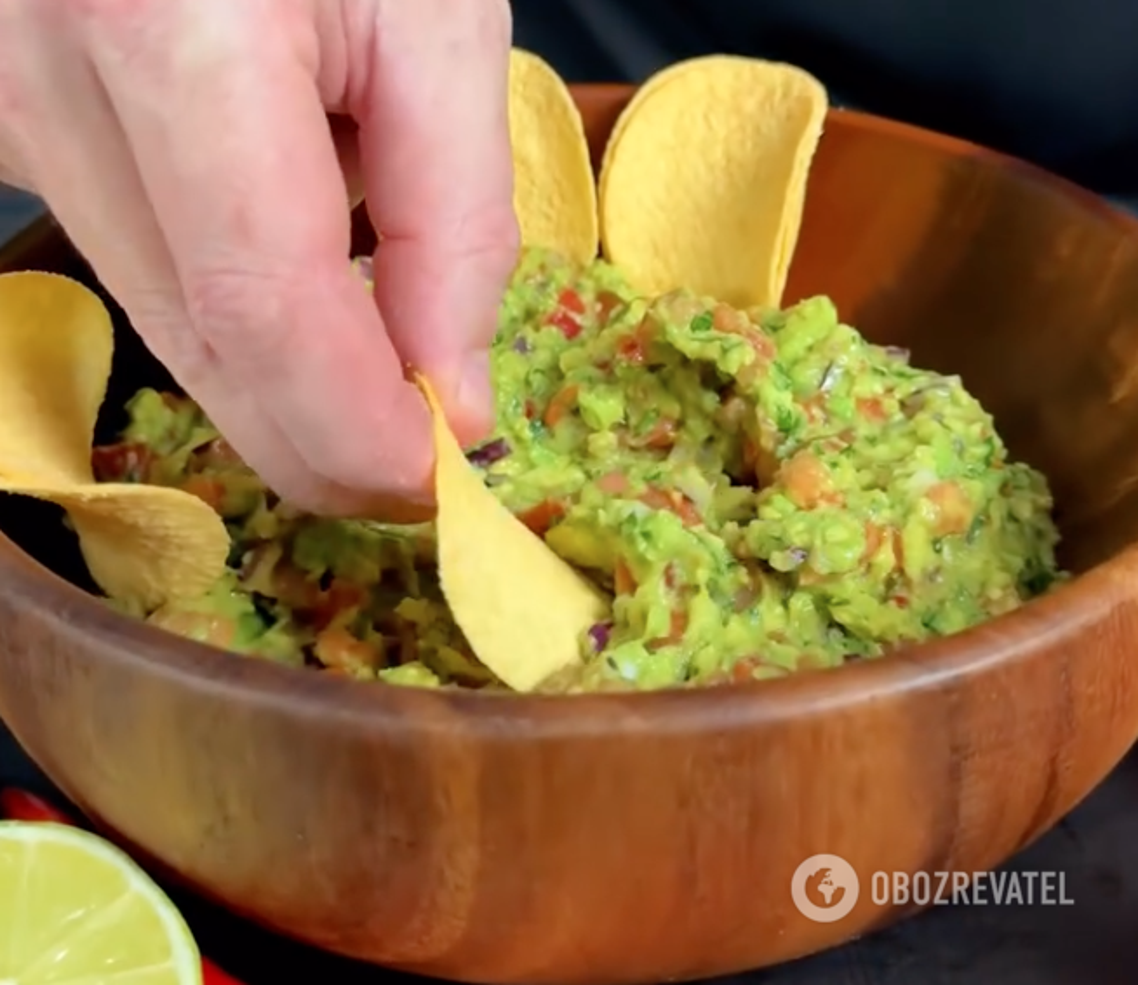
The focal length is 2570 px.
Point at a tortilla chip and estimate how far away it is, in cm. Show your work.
Location: (503, 575)
Edge pixels: (416, 380), (552, 672)
Span in the image = sqrt((552 - 416)^2 + (672 - 380)^2) = 322 px
True span: about 5.6 cm
Distance = focal length * true span / span in the image = 2570 * 5.6 / 322 = 44.7 cm
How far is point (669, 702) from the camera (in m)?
0.388
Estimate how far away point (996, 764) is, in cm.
41.0
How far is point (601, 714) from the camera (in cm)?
38.8
